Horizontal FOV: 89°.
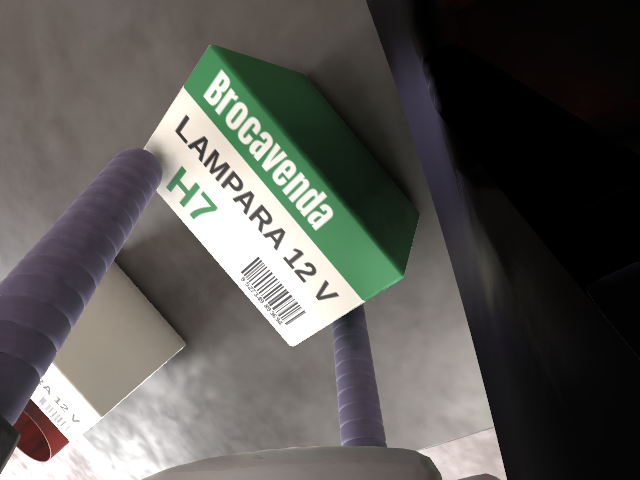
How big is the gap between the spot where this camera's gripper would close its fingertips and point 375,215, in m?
0.033

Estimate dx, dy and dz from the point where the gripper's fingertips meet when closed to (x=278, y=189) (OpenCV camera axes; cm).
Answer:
(-0.9, 0.4, -2.5)

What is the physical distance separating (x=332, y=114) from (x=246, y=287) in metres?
0.097

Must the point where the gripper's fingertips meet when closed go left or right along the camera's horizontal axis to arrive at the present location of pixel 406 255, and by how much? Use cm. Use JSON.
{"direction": "right", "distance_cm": 3.7}

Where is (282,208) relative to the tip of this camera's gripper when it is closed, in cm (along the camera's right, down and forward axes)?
(-0.8, 1.0, -2.3)

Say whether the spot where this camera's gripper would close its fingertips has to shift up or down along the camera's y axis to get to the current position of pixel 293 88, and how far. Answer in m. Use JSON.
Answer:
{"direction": "up", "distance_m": 0.045}

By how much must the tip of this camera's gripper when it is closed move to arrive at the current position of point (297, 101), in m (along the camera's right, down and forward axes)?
(-0.004, -0.036, -0.003)

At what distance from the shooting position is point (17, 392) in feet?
0.199

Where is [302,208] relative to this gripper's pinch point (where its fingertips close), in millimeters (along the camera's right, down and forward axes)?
(-1, 11, -26)

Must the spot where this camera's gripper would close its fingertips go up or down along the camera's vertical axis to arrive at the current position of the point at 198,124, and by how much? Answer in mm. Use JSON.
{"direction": "up", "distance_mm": 19}

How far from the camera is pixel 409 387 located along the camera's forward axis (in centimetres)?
21.9

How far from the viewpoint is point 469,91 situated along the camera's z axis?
0.246ft

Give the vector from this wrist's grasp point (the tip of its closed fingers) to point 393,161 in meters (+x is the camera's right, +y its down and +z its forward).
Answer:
(0.044, -0.020, 0.036)

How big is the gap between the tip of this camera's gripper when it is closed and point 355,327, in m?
0.066

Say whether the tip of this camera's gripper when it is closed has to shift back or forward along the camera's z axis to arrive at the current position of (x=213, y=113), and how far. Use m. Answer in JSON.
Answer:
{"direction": "back", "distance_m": 0.026}

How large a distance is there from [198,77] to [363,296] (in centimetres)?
9.4

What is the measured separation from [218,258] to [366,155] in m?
0.089

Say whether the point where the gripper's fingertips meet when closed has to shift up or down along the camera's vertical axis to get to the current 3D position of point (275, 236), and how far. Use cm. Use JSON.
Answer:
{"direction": "down", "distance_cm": 2.0}

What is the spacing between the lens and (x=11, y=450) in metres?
0.061

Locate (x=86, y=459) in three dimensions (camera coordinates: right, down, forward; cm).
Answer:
(-140.7, 132.3, 197.5)
